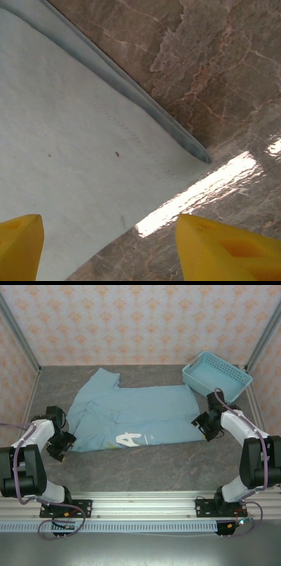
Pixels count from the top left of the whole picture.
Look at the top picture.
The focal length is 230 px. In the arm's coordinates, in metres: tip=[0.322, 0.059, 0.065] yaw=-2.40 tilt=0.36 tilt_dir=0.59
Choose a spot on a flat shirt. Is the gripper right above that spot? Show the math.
Flat shirt: pixel (24, 117)
Spot straight below the gripper: (137, 167)
Gap right in the image ≈ -0.075 m
Gap up in the image ≈ 0.025 m
Image right, in the arm's axes = (cos(yaw), sin(yaw)) = (cos(-2.40), sin(-2.40)) = (-0.737, -0.675)
Image up, in the arm's axes = (-sin(yaw), cos(yaw)) = (0.675, -0.737)
Move = gap right × image right + gap up × image up = -0.075 × (-0.737, -0.675) + 0.025 × (0.675, -0.737) = (0.072, 0.032) m
Goal = tip + move = (0.322, 0.059) + (0.072, 0.032) = (0.394, 0.091) m
Length of the move = √(0.072² + 0.032²) = 0.079 m
Lined up (within 0.02 m)? 0.079 ≥ 0.02, so no
